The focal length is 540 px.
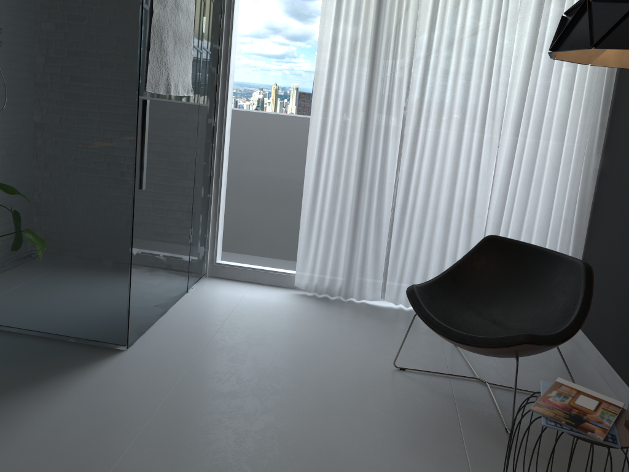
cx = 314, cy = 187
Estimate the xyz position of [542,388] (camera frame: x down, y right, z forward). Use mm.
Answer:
(705, 801, 1903)

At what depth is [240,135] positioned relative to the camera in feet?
12.5

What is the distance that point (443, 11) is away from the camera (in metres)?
3.36

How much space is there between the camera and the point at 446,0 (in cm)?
335

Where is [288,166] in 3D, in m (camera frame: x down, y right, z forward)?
(-0.15, -0.18, 3.79)

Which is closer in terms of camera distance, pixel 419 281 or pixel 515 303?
pixel 515 303

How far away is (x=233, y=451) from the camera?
6.84ft

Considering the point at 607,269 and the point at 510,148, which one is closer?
the point at 607,269

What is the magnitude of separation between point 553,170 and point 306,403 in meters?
2.12

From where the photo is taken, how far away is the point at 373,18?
3471mm

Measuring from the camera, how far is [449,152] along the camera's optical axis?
3542 millimetres

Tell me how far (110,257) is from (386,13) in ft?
7.25

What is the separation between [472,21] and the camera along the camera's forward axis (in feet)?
11.0

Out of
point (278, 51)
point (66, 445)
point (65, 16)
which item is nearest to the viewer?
point (66, 445)

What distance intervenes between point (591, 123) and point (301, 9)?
199 centimetres

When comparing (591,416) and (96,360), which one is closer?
(591,416)

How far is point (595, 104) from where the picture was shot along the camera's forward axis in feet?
11.0

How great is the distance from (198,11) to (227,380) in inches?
80.9

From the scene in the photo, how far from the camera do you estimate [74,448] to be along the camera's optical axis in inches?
79.2

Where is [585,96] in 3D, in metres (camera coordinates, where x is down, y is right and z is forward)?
(-0.56, 1.68, 3.36)

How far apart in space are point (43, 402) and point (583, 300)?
246 centimetres

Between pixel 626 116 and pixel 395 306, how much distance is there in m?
1.84

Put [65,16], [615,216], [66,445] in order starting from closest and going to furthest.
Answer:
[66,445]
[65,16]
[615,216]
